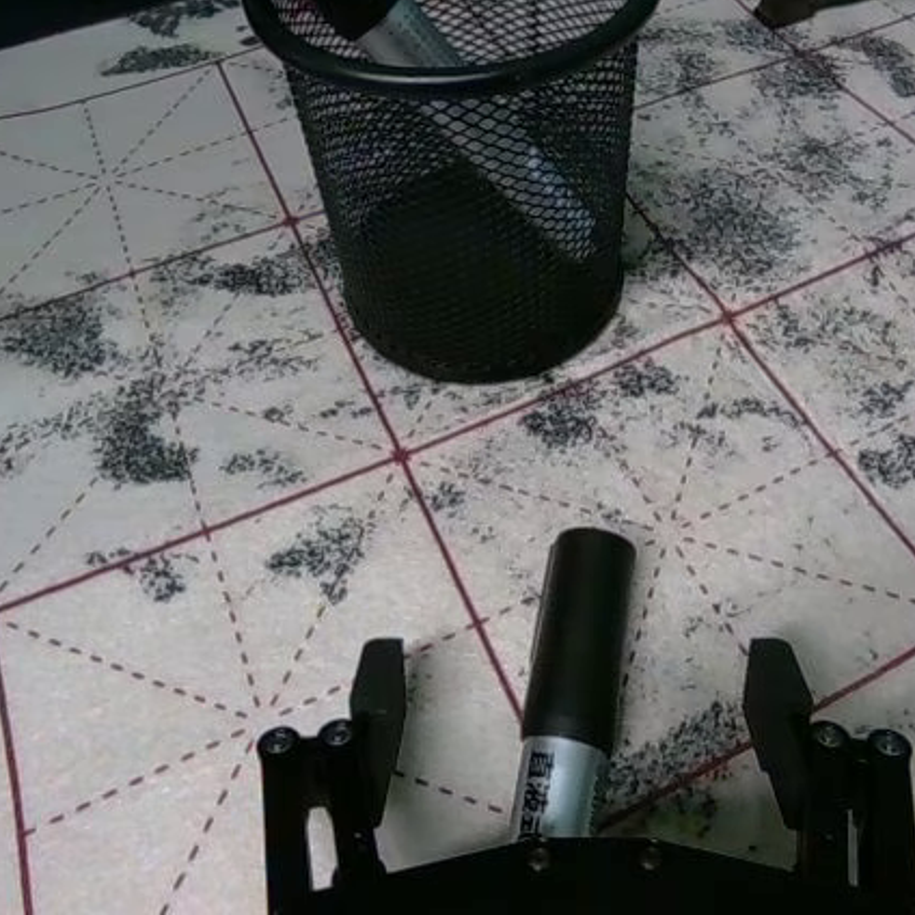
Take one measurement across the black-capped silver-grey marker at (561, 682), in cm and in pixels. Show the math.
Real size ≈ 1.8 cm
Endpoints: (529, 679), (617, 689)
Size in the image = sqrt((617 - 529)^2 + (689 - 679)^2) = 89 px
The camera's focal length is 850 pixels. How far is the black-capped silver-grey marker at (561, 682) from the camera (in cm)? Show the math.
Distance = focal length * real size / size in the image = 850 * 1.8 / 89 = 17.2 cm
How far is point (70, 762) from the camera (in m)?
0.181
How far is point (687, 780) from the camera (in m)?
0.177
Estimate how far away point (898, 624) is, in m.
0.195
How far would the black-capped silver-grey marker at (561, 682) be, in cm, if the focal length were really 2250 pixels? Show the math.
Distance = focal length * real size / size in the image = 2250 * 1.8 / 89 = 45.5 cm
